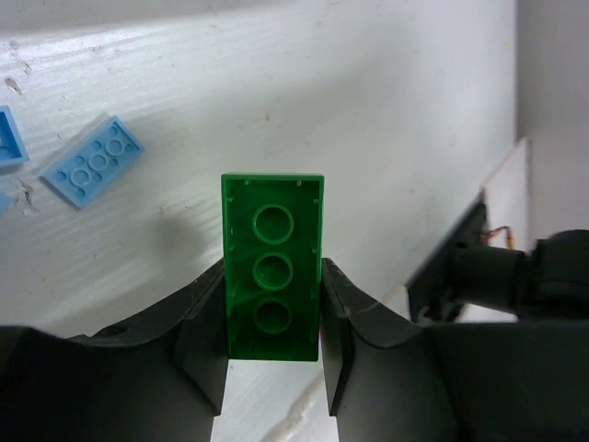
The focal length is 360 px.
Distance of the green brick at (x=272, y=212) from the lens? Roughly is fine. Reply in plain English. Approximately 11 centimeters.
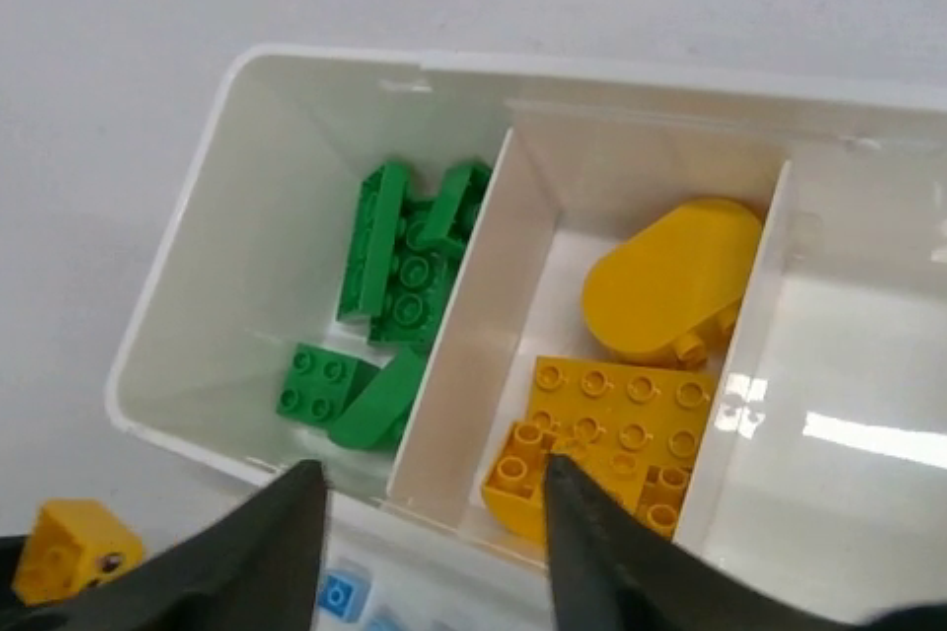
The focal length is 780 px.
Distance of the shallow white three-compartment plastic tray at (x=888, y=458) from the lens? Roughly is fine. Reply in plain English. Approximately 24 centimeters.
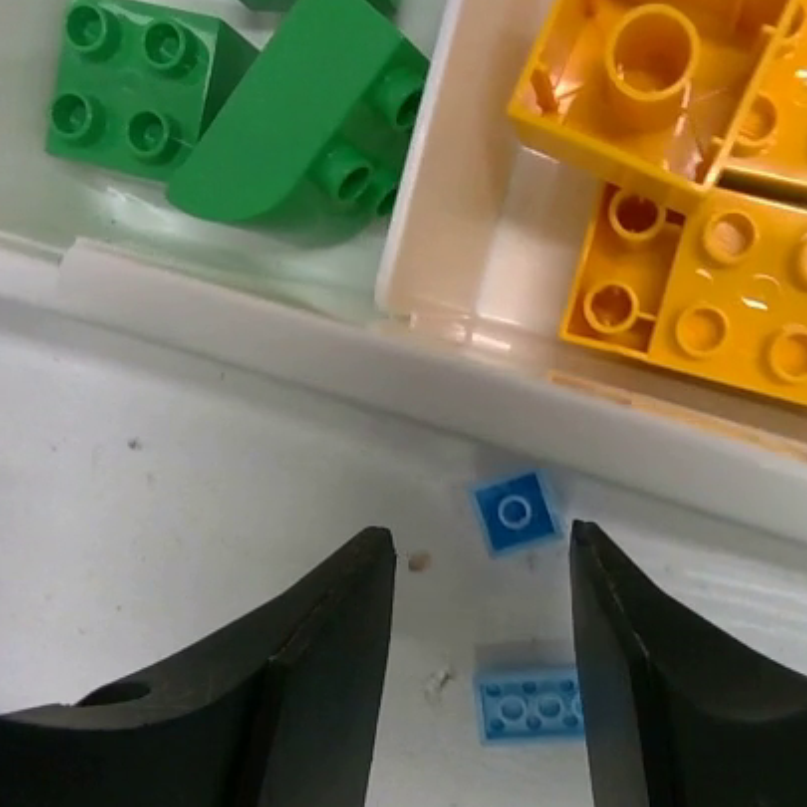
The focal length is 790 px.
Distance of the small light blue lego at (x=525, y=704) from the lens? Roughly is fine. Reply in plain English. Approximately 17 centimeters.
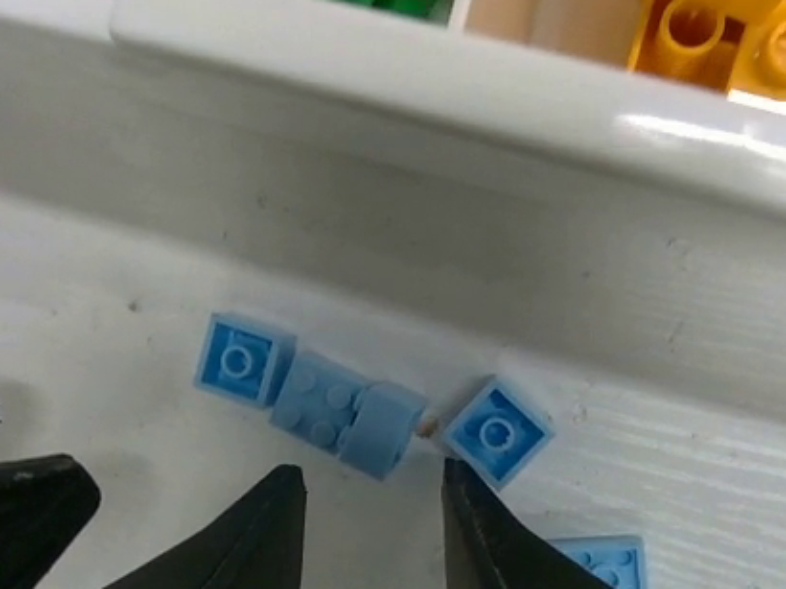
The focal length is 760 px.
Distance of the small light blue lego at (x=499, y=430) from the lens? Roughly is fine. Reply in plain English. Approximately 15 centimeters.
